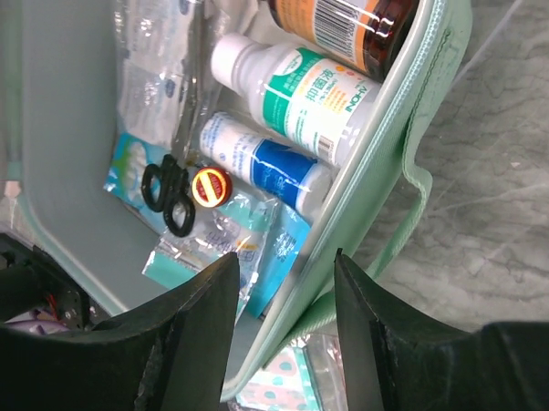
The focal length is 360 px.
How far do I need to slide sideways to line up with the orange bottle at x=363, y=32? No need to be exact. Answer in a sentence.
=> It comes to 31 mm to the right.
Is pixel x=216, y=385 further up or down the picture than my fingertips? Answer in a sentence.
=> In the picture, pixel x=216, y=385 appears further down.
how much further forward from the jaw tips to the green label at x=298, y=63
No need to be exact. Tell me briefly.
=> Looks like 81 mm.
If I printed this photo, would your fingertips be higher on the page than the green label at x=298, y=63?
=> No.
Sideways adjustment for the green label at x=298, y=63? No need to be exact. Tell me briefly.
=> From here, 5 mm to the right.
